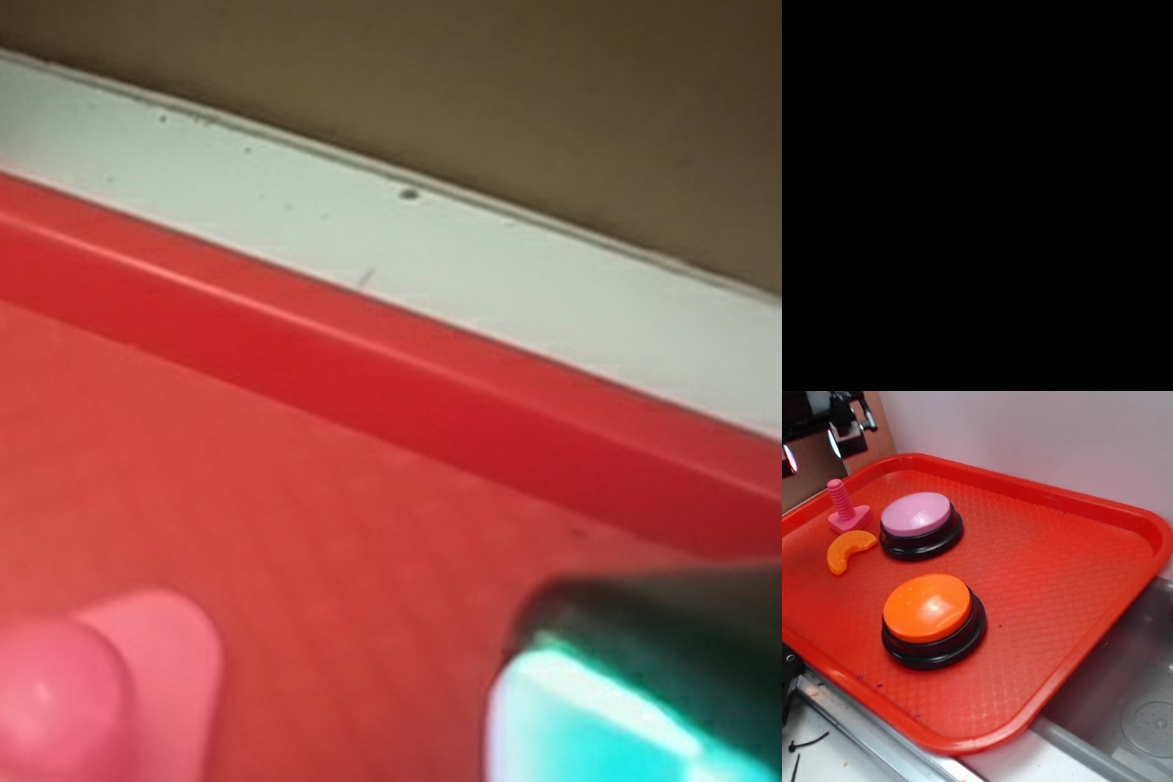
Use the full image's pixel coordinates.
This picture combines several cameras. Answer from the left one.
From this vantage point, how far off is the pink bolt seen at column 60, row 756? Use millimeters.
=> 95 millimeters
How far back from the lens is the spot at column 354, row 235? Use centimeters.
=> 19.9 centimeters
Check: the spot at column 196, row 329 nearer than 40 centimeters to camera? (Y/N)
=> Y
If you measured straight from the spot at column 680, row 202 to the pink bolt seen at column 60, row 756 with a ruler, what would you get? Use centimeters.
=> 15.6 centimeters
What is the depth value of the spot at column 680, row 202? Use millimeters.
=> 201 millimeters
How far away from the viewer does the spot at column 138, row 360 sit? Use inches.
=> 6.7 inches
